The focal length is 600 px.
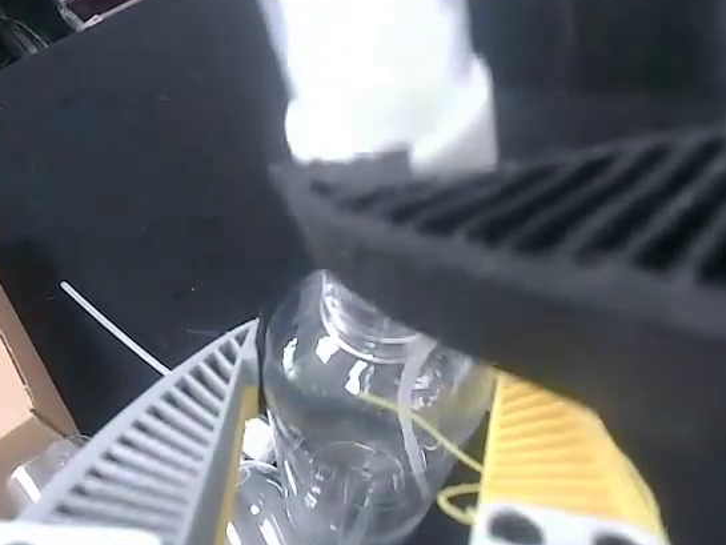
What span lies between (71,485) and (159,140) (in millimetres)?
358

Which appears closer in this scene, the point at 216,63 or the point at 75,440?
the point at 75,440

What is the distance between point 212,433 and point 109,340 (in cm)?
24.3

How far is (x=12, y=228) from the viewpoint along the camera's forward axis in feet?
1.203

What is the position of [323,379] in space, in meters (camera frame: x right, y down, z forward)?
(-0.008, 0.020, 0.114)

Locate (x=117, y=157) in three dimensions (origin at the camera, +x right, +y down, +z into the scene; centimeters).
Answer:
(-16.5, -7.7, 40.0)

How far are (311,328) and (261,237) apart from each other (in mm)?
238

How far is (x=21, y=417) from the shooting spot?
0.219 metres

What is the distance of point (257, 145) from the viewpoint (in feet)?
1.303

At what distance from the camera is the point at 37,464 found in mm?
229

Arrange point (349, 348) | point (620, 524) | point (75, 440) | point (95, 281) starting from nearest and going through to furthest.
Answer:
point (620, 524), point (349, 348), point (75, 440), point (95, 281)

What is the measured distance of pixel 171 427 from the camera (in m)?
0.097

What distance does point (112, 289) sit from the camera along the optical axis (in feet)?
1.098

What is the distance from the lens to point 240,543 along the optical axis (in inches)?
9.37

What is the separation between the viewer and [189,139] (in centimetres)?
40.6

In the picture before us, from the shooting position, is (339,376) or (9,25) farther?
(9,25)

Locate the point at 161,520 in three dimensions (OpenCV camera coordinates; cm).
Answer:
(-2.7, 3.3, 8.1)

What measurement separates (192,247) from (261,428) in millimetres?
127

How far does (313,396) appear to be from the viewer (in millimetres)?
115

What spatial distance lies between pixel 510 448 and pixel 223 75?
411 mm

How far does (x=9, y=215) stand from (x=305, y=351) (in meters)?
0.337

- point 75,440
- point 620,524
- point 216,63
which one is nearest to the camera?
point 620,524

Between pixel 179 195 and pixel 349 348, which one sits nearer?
pixel 349 348
